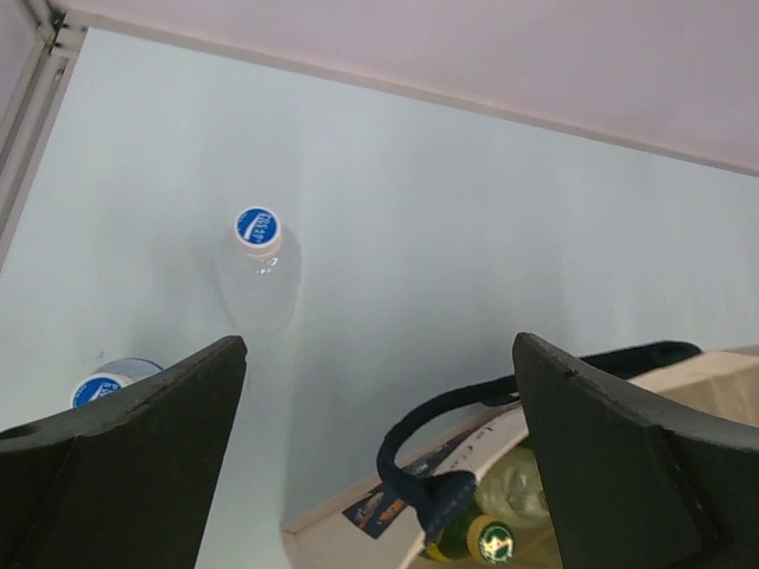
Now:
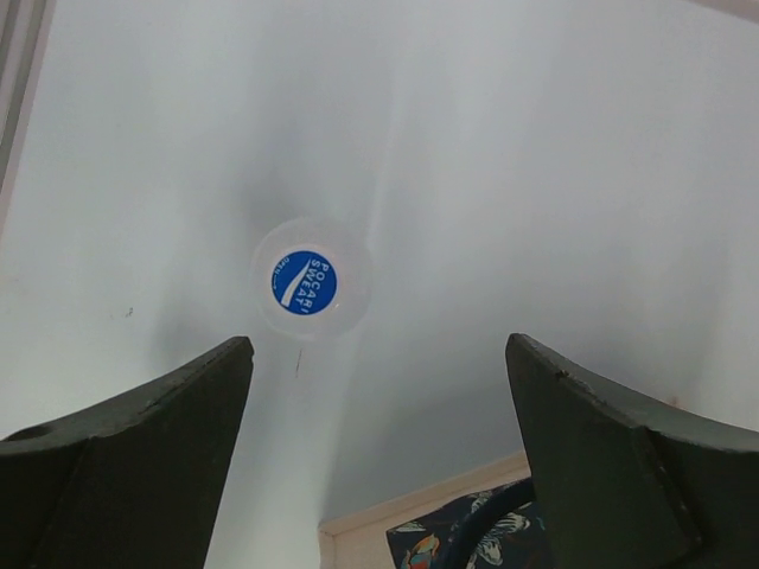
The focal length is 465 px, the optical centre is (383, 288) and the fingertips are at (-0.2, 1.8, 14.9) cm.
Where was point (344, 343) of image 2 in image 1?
[284, 354]
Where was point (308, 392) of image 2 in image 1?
[259, 404]
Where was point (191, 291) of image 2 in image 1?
[154, 330]
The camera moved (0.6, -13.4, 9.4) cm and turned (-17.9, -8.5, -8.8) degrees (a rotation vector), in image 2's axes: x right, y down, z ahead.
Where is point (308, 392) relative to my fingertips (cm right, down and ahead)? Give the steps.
Same point in image 1: (259, 404)
Lens distortion: small
With the camera's turn undone = (259, 404) rotated by (17.9, 8.5, 8.8) degrees = (328, 241)
Disparity in y = 241 − 392 = -151 px
Pixels from centre = 241 − 288 = -47 px
Depth = (focal length × move down − pixels from centre × move ahead) ÷ disparity = (465 × (-13.4) − (-47) × 9.4) ÷ (-151) = (-6231 − (-441.8)) ÷ (-151) = -5789.2 ÷ (-151) = 38.3 cm
Right of the camera = (x − centre x) × depth ÷ focal length = (308 − 383) × 38.3 ÷ 465 = -6.2 cm
Down from the camera = (y − centre y) × depth ÷ focal length = (392 − 288) × 38.3 ÷ 465 = 8.6 cm
Offset = (right, down, depth) − fingertips = (-6.2, 8.6, 38.3) − (-0.2, 1.8, 14.9) = (-6.0, 6.8, 23.4) cm
Between the fingers? no
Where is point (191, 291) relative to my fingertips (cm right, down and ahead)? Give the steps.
Same point in image 1: (154, 330)
Lens distortion: small
With the camera's turn undone = (154, 330) rotated by (17.9, 8.5, 8.8) degrees = (236, 155)
Disparity in y = 155 − 291 = -136 px
Pixels from centre = 155 − 288 = -133 px
Depth = (focal length × move down − pixels from centre × move ahead) ÷ disparity = (465 × (-13.4) − (-133) × 9.4) ÷ (-136) = (-6231 − (-1250.2)) ÷ (-136) = -4980.8 ÷ (-136) = 36.6 cm
Right of the camera = (x − centre x) × depth ÷ focal length = (191 − 383) × 36.6 ÷ 465 = -15.1 cm
Down from the camera = (y − centre y) × depth ÷ focal length = (291 − 288) × 36.6 ÷ 465 = 0.2 cm
Offset = (right, down, depth) − fingertips = (-15.1, 0.2, 36.6) − (-0.2, 1.8, 14.9) = (-14.9, -1.6, 21.7) cm
Between the fingers? no
